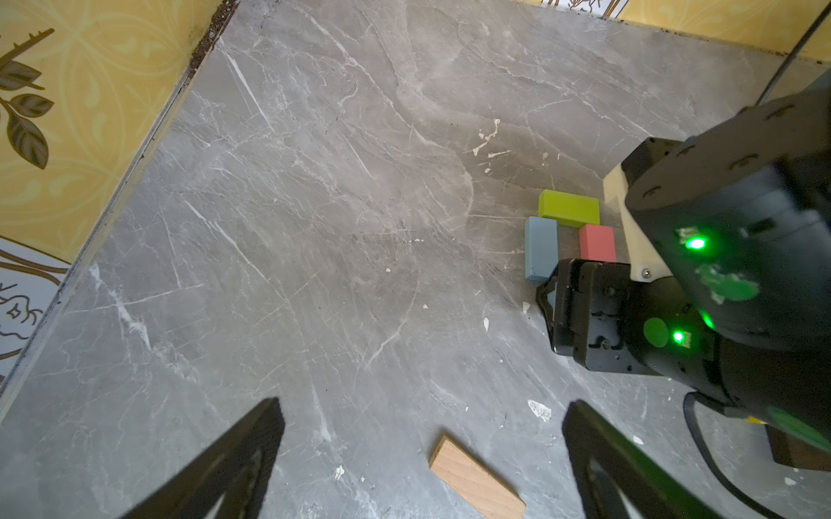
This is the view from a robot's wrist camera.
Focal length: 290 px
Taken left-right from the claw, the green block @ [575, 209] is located 16.7 cm right.
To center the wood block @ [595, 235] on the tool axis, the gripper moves 18.3 cm right and 3.2 cm down.
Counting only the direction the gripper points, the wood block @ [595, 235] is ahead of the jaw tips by 21.0 cm.
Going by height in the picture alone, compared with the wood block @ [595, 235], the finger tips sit lower.
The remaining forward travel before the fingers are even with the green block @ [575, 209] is 23.0 cm.
